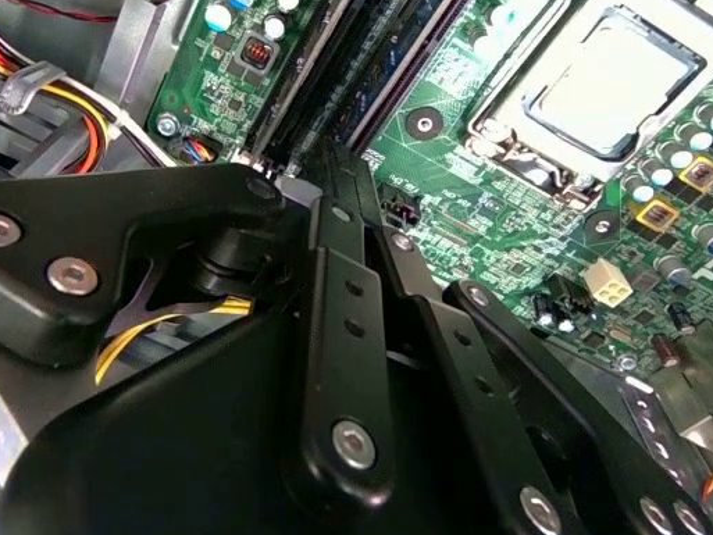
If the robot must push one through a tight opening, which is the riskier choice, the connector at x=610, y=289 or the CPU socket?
the CPU socket
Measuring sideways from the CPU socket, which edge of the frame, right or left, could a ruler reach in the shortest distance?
right
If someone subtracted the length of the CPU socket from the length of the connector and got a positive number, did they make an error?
yes
